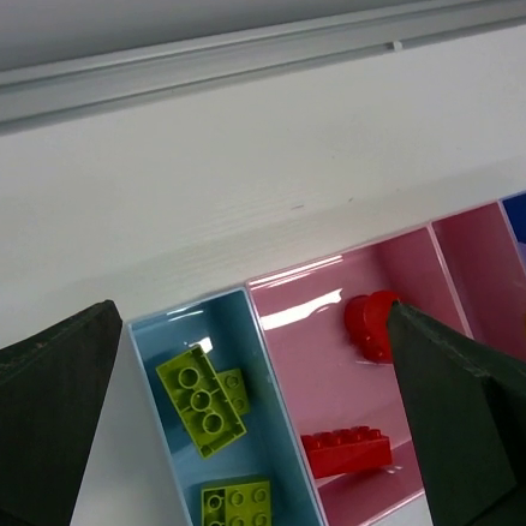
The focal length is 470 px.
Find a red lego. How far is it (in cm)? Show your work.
Pixel: (359, 448)
Edges: (343, 428), (351, 472)
Span in the image = √((351 - 343)² + (472 - 428)²) = 45 px
True span ≈ 3.0 cm
Depth = focal length · true span / span in the image = 470 · 3.0 / 45 = 31.3 cm
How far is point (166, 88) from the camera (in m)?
0.383
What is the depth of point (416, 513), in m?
0.371
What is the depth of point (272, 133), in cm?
40.2
